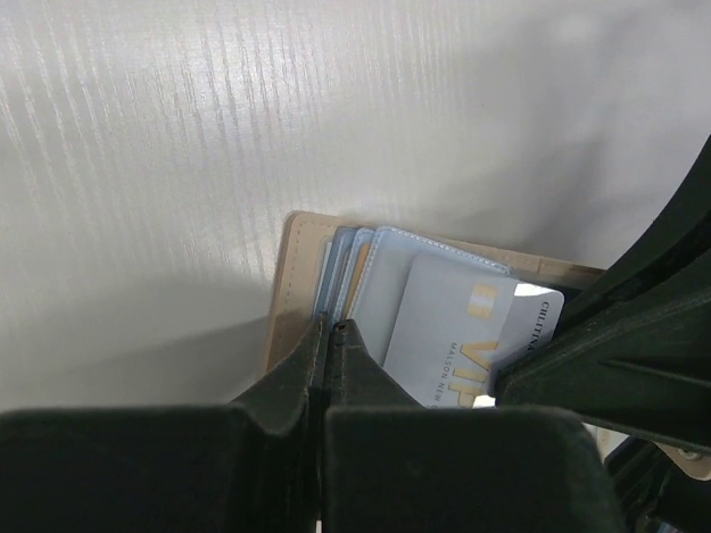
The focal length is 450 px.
**Question:** Does the spot at pixel (583, 63) appear closer to the camera than the spot at pixel (11, 55) in this picture? Format: JSON
**Answer:** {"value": false}

**Question:** For the spot at pixel (481, 31) and the spot at pixel (666, 127), whose distance to the camera is larger? Format: JSON
**Answer:** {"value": "spot at pixel (666, 127)"}

**Question:** what is distance of the spot at pixel (289, 213) to the camera
Use metres. No need to be exact. Format: JSON
**Answer:** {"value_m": 0.14}

**Question:** Estimate the true distance between the spot at pixel (511, 519) and the spot at pixel (666, 127). Use metres. No need to be exact. Format: JSON
**Answer:** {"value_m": 0.32}

